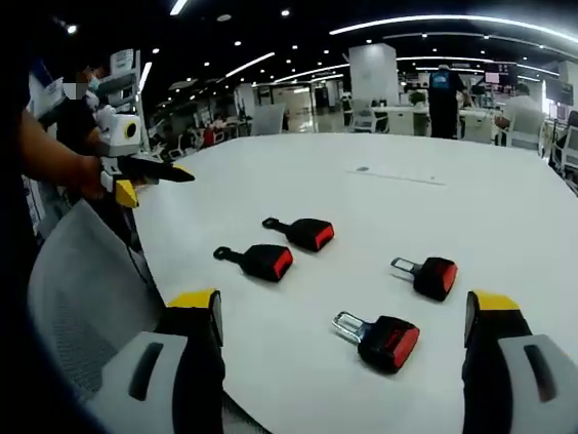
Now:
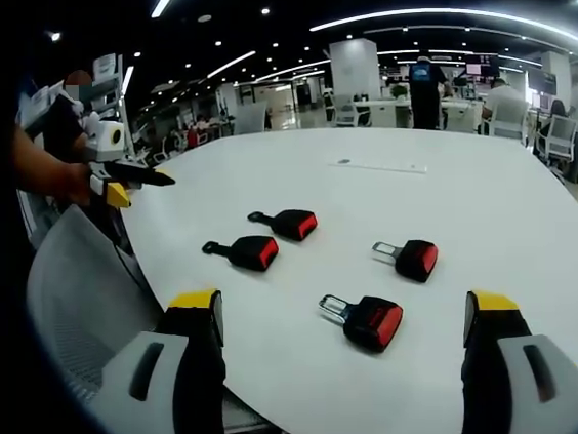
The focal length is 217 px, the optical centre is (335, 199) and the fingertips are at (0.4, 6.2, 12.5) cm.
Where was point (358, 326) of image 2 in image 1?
[373, 347]
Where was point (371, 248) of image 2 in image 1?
[389, 264]
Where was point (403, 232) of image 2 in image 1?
[422, 247]
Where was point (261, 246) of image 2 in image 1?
[276, 256]
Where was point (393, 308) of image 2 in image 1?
[410, 329]
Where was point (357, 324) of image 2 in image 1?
[372, 345]
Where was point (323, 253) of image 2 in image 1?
[339, 266]
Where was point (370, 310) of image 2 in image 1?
[387, 331]
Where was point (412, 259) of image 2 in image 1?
[431, 277]
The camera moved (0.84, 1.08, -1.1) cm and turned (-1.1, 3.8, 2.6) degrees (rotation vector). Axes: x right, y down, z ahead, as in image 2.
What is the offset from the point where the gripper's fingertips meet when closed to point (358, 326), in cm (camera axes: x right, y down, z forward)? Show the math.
In image 1: (373, 347)
Lens distortion: too large to triangulate
Estimated depth ≈ 18.1 cm
Right of the camera ≈ 2.2 cm
Down from the camera ≈ 12.1 cm
Offset = (right, down, depth) - fingertips = (2.2, 12.1, 18.1) - (0.4, 6.2, 12.5) = (1.8, 5.9, 5.6) cm
Between the fingers? no
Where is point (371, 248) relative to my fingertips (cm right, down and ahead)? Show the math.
In image 1: (389, 264)
Lens distortion: small
Corrected for the turn = (389, 264) rotated by (1.1, -3.8, -2.6) degrees = (376, 256)
Disparity in y = 256 - 248 = 8 px, too small to triangulate
Estimated depth ≈ 31.9 cm
Right of the camera ≈ 5.5 cm
Down from the camera ≈ 7.5 cm
Offset = (right, down, depth) - fingertips = (5.5, 7.5, 31.9) - (0.4, 6.2, 12.5) = (5.1, 1.3, 19.4) cm
Between the fingers? no
